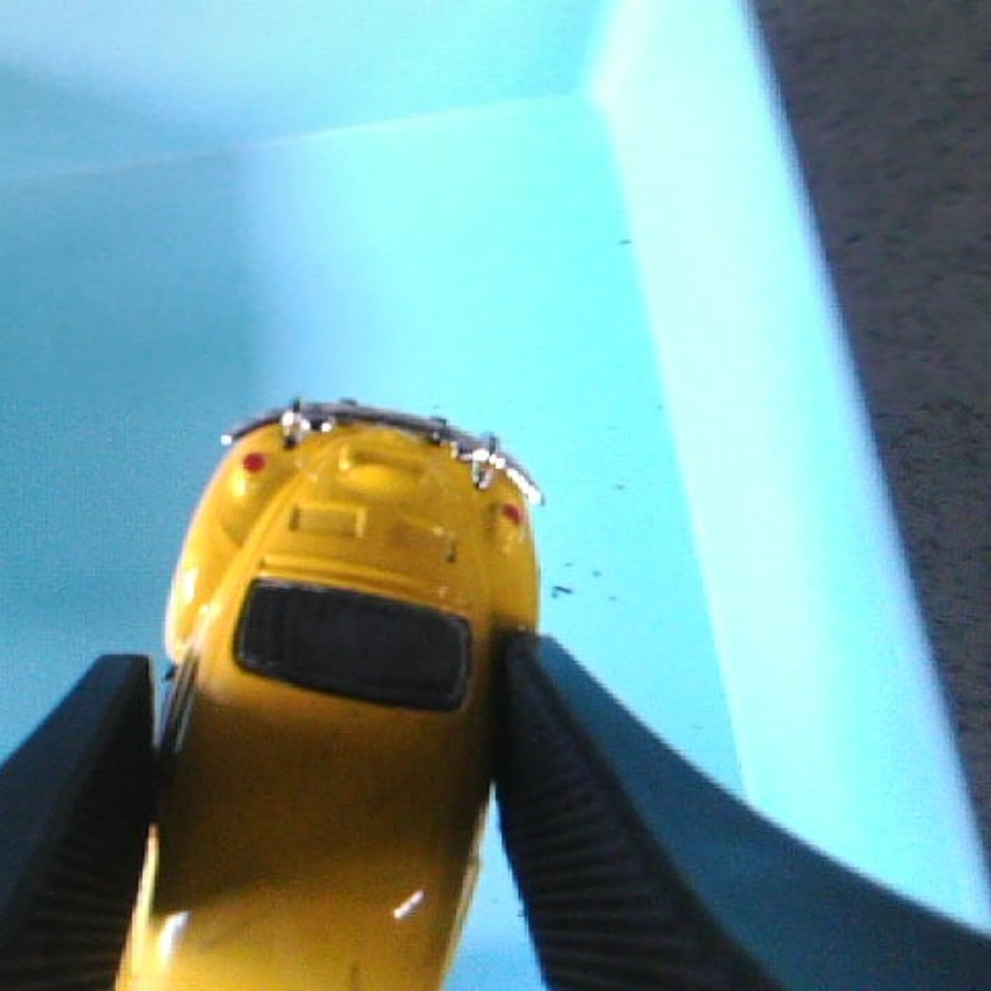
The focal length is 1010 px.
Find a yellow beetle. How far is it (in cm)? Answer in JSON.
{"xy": [358, 572], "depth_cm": 10.9}
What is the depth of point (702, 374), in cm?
29.2
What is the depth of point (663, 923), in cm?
7.1
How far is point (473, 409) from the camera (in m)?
0.31
